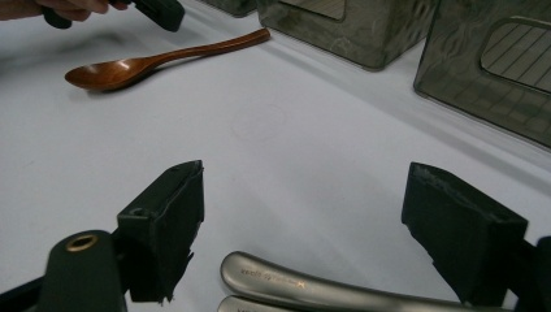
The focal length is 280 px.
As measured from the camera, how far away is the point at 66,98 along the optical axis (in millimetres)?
253

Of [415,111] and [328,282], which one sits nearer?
[328,282]

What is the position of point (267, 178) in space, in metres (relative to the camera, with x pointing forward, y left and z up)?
(0.167, 0.005, -0.013)

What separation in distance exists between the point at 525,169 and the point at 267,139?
0.479 feet

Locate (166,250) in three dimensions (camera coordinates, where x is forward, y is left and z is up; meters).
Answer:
(0.068, 0.026, -0.023)

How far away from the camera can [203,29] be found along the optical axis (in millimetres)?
312

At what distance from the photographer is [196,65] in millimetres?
262

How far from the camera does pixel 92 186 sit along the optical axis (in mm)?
179

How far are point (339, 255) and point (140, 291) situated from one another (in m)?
0.091

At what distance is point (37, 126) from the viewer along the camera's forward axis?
22.9 centimetres

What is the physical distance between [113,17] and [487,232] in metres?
0.450

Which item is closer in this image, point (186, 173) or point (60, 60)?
point (186, 173)

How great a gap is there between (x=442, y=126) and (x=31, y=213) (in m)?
0.259

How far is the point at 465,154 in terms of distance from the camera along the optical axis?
161 mm

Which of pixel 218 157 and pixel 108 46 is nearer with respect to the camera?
pixel 218 157

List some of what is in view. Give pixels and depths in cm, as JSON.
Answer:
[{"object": "spoon", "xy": [150, 61], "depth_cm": 25.0}]

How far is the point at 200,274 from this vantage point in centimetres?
13.4

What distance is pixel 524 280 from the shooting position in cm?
5.9
